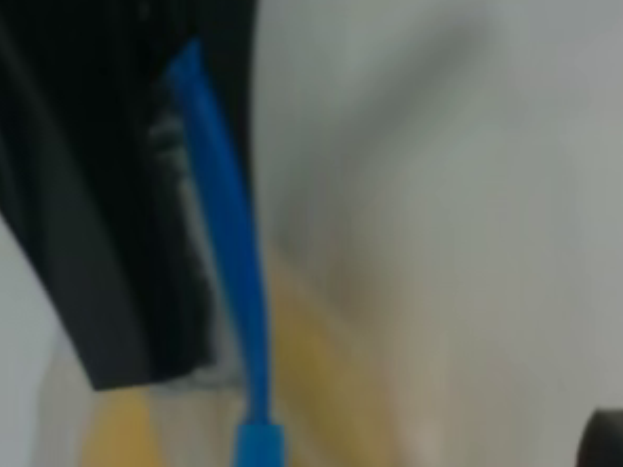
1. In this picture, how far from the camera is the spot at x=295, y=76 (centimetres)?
approximately 39cm
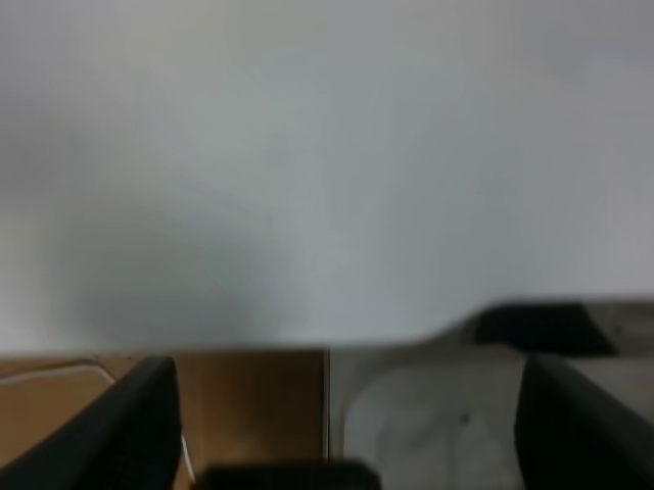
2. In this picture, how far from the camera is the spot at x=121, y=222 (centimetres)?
approximately 28cm
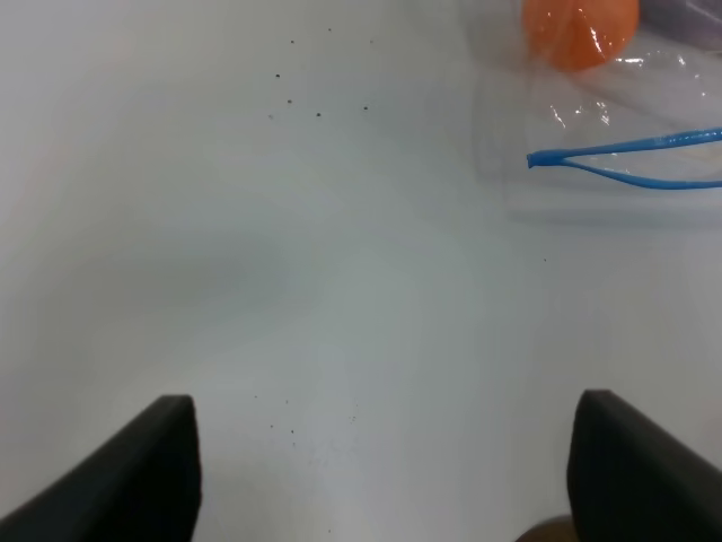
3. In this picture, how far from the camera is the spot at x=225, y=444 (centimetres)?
approximately 36cm
